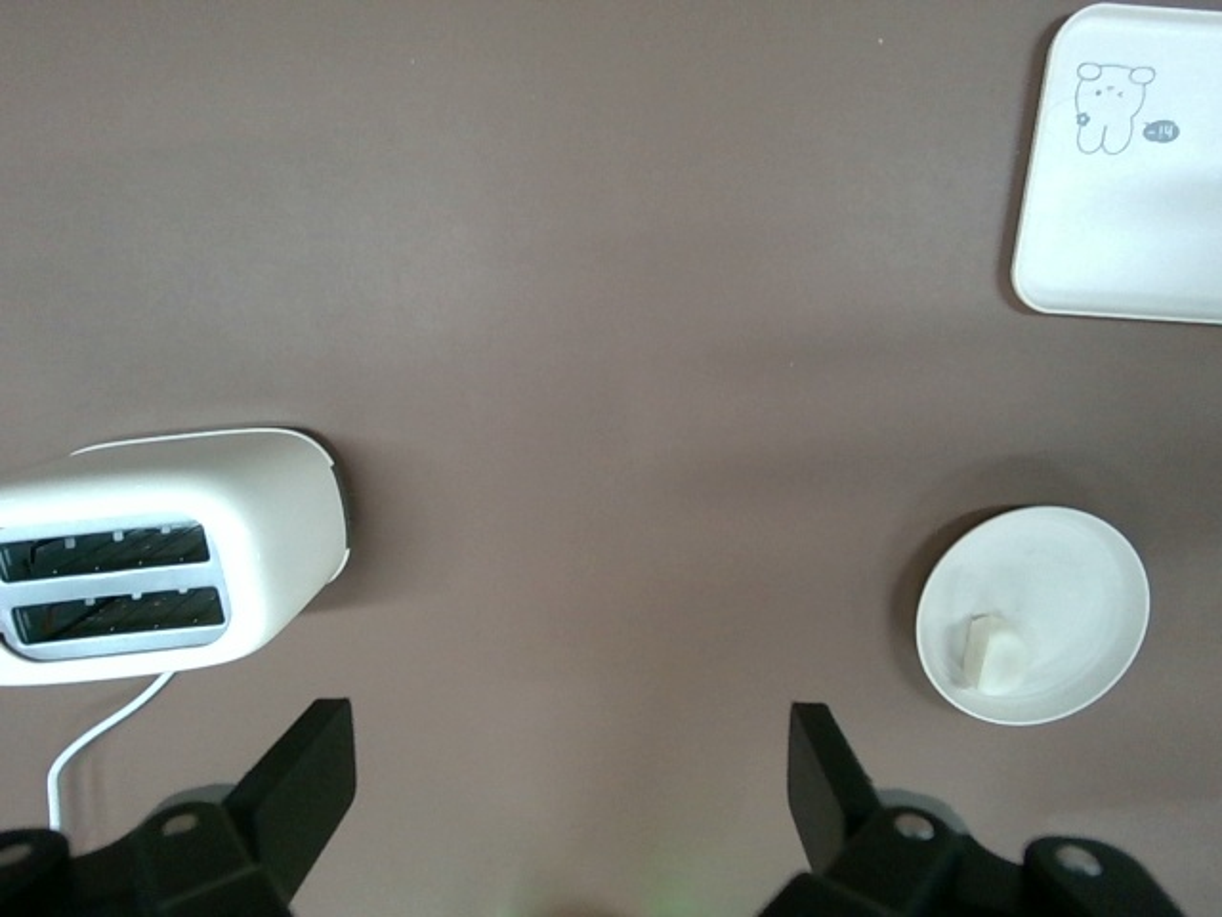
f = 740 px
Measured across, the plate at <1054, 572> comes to 20.0 cm.
